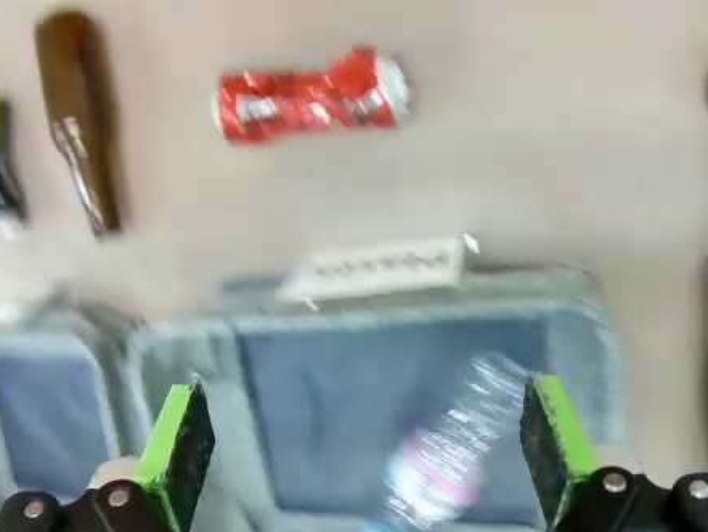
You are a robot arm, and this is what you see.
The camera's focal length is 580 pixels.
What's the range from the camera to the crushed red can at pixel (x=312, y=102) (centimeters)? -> Approximately 35.7cm.
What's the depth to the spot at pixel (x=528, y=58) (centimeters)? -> About 35.3cm.
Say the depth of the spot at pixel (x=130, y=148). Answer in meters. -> I'd estimate 0.452m.
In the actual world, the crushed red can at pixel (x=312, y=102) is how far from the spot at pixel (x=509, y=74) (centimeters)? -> approx 13.1cm
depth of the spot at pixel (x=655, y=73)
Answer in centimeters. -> Approximately 32.9cm.
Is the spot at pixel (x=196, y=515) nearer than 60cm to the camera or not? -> Yep
